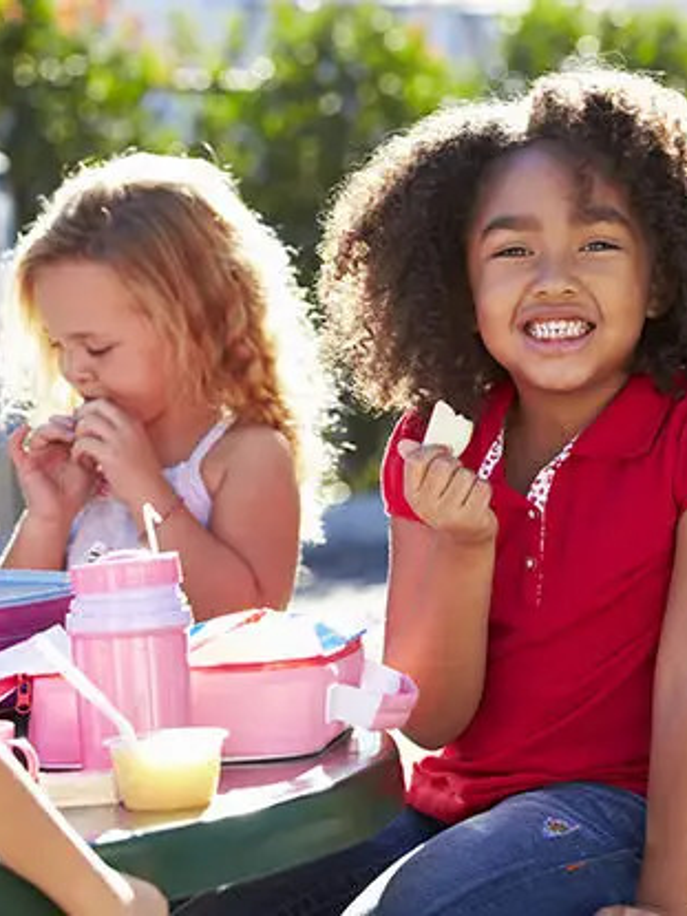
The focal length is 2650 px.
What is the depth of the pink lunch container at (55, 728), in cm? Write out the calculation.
Edges: (53, 674), (56, 770)
Actual size ≈ 8.4 cm
Apparent size = √((56 - 53)² + (770 - 674)²) = 96 px
Depth = focal length × actual size / apparent size = 2650 × 8.4 / 96 = 231.9 cm
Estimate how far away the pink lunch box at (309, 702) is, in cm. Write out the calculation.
Edges: (197, 723), (408, 687)
Actual size ≈ 18.8 cm
Apparent size = √((408 - 197)² + (723 - 687)²) = 214 px
Depth = focal length × actual size / apparent size = 2650 × 18.8 / 214 = 232.8 cm
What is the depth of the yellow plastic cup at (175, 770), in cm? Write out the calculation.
Edges: (111, 769), (222, 769)
Actual size ≈ 8.7 cm
Apparent size = 222 - 111 = 111 px
Depth = focal length × actual size / apparent size = 2650 × 8.7 / 111 = 207.7 cm
